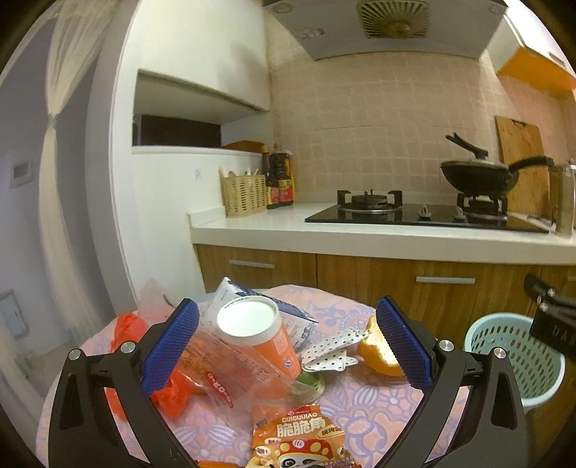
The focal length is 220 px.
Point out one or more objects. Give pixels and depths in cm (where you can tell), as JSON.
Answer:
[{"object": "snack bag", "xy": [302, 439]}, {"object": "table", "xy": [378, 400], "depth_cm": 17.8}, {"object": "orange cup", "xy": [259, 333], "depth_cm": 15.2}]

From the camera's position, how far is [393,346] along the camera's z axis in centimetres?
8.3

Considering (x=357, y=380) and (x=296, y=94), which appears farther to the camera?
(x=296, y=94)

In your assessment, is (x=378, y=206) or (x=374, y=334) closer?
(x=374, y=334)

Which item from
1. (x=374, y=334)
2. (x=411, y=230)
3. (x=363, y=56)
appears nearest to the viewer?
(x=374, y=334)

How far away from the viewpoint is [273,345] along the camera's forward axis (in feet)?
0.52

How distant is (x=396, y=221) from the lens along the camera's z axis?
47.7 centimetres

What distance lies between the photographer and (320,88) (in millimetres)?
897

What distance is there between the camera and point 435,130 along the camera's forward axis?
731 mm

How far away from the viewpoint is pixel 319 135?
3.204 feet

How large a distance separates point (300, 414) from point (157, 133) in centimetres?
116.9

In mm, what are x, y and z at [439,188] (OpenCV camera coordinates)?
(667, -221, 797)

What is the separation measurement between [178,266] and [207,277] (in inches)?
4.53

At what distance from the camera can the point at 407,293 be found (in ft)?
1.41

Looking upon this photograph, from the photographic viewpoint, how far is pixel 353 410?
0.564ft

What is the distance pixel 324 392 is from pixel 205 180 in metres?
0.69

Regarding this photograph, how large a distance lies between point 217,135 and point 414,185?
110.3 centimetres

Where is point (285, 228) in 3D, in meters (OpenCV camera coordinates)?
(-0.007, -0.023, 0.524)
